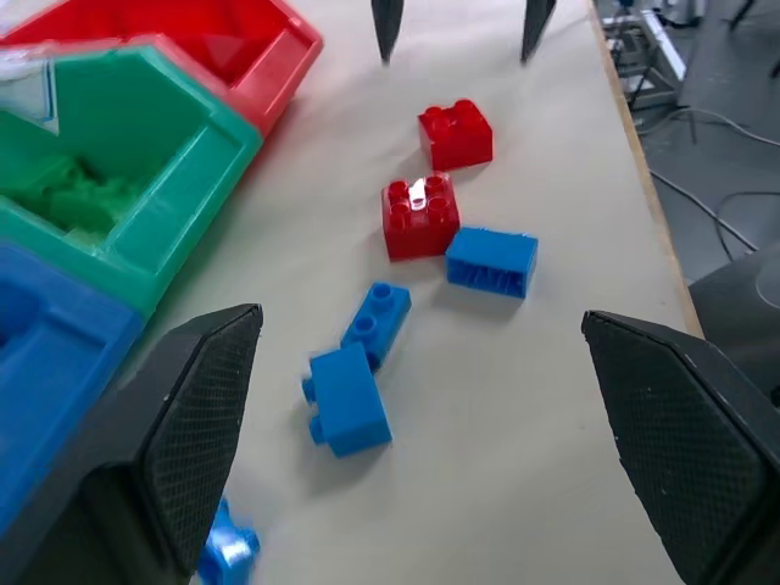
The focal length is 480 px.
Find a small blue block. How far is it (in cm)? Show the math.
Position in the image: (378, 322)
Endpoints: (357, 312), (396, 333)
Span in pixels = √((396 − 357)² + (333 − 312)²) = 44 px
Physical span ≈ 1.7 cm
Distance from the camera = focal length × physical span ÷ span in pixels = 480 × 1.7 ÷ 44 = 18.5 cm
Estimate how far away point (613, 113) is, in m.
0.252
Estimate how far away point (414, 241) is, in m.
0.207
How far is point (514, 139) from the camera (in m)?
0.254
